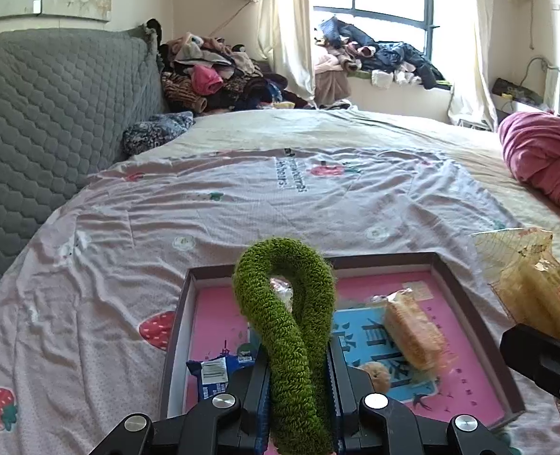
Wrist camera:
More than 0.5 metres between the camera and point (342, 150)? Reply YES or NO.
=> YES
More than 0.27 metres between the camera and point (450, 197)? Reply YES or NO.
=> YES
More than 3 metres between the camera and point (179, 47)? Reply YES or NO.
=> NO
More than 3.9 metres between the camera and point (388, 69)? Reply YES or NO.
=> NO
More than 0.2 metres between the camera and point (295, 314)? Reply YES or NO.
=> NO
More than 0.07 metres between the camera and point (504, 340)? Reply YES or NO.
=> YES
